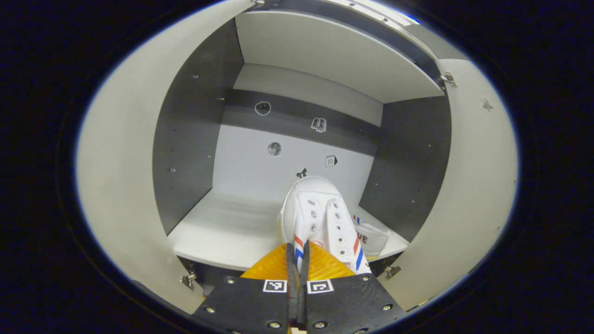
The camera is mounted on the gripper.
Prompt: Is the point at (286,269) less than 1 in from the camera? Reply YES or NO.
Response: NO

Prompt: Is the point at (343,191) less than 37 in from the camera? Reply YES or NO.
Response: YES

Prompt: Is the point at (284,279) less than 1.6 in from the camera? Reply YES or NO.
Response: NO

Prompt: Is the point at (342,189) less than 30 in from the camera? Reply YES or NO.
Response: YES

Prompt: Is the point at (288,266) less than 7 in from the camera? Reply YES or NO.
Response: YES

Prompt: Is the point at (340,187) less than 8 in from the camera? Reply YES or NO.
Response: NO

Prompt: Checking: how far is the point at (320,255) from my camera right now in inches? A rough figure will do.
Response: 4 in

